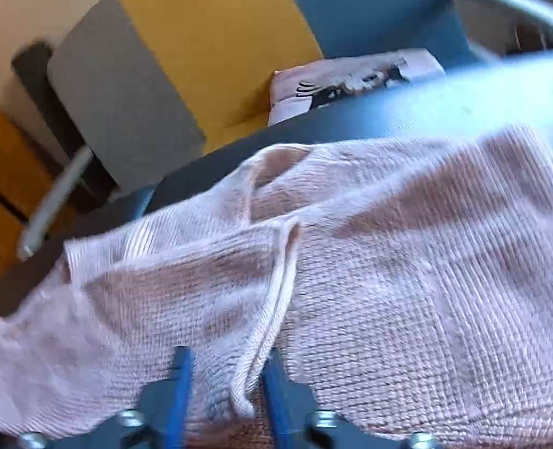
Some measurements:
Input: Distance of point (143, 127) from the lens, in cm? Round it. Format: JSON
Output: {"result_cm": 96}
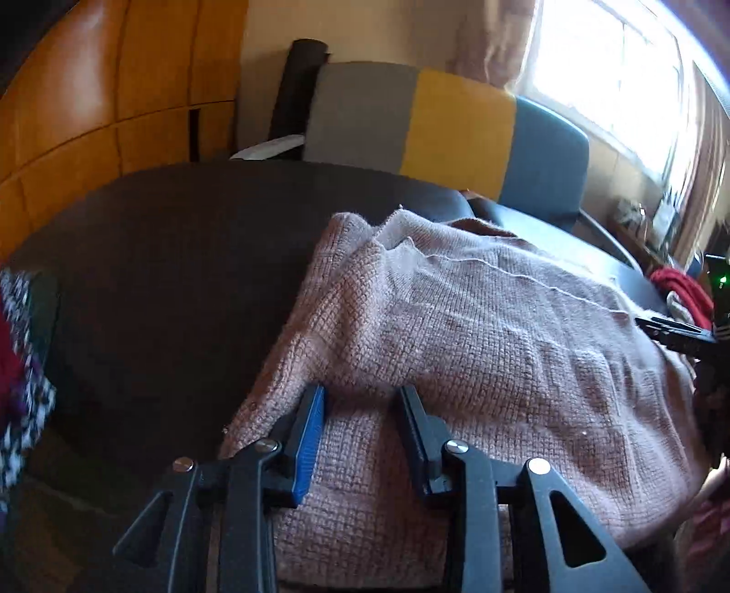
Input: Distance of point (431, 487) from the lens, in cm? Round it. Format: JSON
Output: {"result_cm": 6}
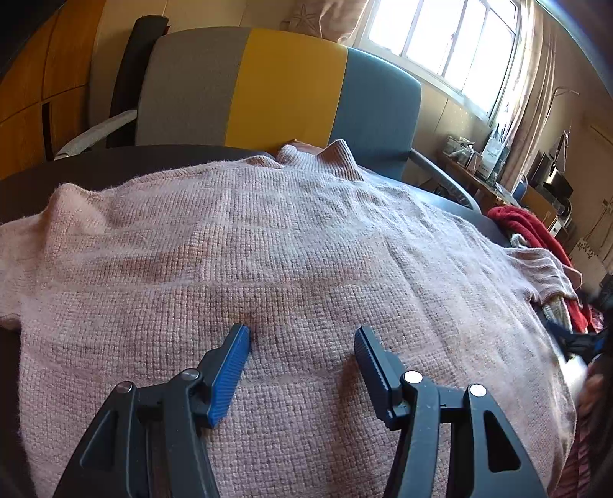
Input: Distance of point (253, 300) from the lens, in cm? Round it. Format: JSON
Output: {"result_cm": 15}
